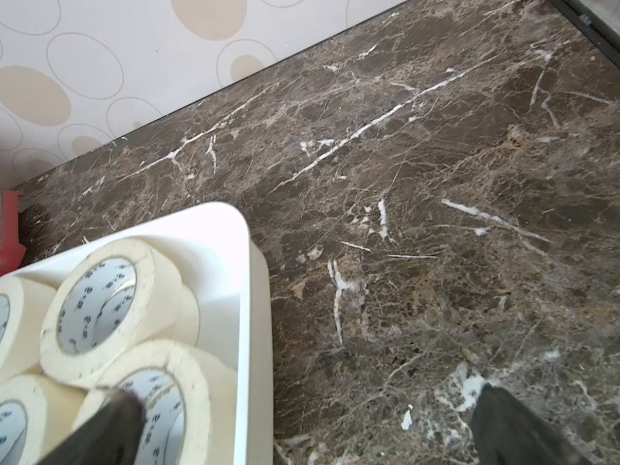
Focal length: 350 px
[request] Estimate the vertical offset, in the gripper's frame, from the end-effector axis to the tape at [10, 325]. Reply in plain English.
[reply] The gripper's vertical error to the tape at [10, 325], expressed in its own frame, is 0.139 m down.
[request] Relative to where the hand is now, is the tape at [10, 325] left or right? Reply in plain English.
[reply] Left!
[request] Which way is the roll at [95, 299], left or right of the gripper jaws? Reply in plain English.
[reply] Left for the roll at [95, 299].
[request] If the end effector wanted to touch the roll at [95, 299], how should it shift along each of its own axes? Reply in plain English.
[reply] Go 0.201 m to the left, 0.122 m down and 0.185 m forward.
